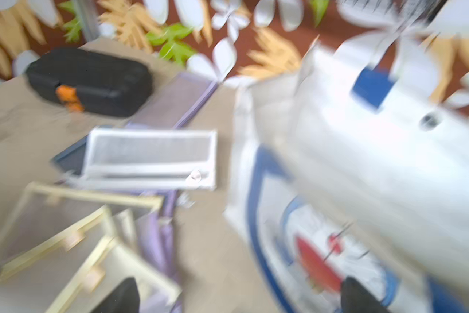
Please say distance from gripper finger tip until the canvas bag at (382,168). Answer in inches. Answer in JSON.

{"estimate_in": 10.3}

